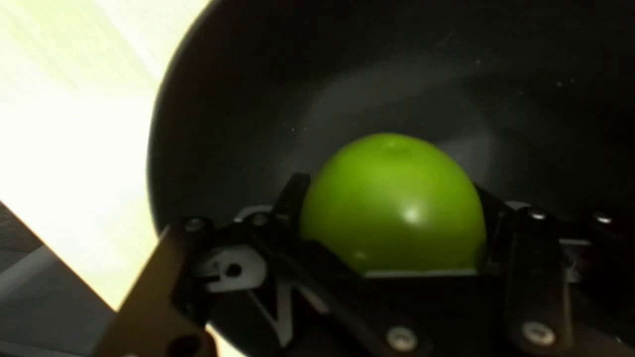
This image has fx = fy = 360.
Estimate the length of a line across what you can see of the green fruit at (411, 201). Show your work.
Actual size: about 6.0 cm
Opposite edges: (303, 205), (479, 199)
Apparent size = sqrt((479 - 303)^2 + (205 - 199)^2) = 176 px
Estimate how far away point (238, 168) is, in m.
0.16
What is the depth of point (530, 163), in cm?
16.5
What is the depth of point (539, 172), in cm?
16.5
